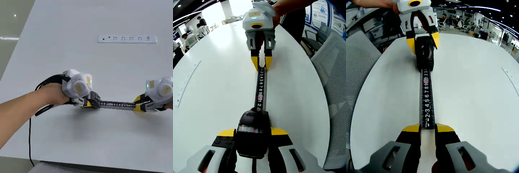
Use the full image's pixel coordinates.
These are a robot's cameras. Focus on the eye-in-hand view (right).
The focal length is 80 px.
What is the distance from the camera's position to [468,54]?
0.278 m

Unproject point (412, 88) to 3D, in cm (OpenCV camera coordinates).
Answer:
(-4.5, 0.5, 17.3)

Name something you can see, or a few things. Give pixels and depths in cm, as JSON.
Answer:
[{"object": "blade", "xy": [426, 97], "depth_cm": 14.5}]

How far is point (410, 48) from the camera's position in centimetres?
30.9

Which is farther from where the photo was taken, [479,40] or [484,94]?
[479,40]

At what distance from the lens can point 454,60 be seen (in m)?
0.246

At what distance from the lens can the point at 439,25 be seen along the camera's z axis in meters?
3.374

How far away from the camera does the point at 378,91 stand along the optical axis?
0.167 m

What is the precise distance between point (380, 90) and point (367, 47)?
0.268 meters

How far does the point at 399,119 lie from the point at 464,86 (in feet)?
0.529

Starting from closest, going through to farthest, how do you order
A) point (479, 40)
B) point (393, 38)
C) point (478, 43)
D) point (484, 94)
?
point (484, 94)
point (478, 43)
point (479, 40)
point (393, 38)

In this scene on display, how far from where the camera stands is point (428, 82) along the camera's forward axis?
0.169 meters

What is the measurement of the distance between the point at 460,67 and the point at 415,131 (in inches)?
8.41

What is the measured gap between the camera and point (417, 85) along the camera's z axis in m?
0.179

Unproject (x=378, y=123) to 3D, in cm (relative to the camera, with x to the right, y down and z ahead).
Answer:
(-11.2, 7.9, 11.7)

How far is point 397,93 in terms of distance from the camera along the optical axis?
0.164 meters

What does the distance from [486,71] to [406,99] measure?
271 mm

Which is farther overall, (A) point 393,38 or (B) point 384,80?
(A) point 393,38
